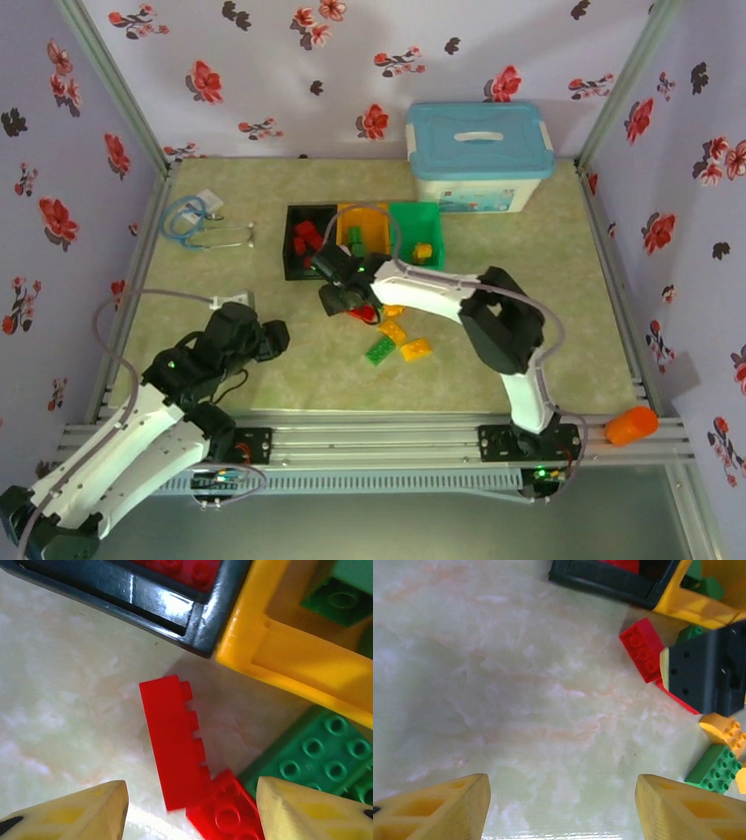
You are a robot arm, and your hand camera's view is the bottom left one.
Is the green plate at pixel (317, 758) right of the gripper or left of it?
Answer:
right
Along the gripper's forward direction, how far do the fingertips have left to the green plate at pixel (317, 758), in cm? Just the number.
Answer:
2.2
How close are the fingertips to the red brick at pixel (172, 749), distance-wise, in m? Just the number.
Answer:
0.022
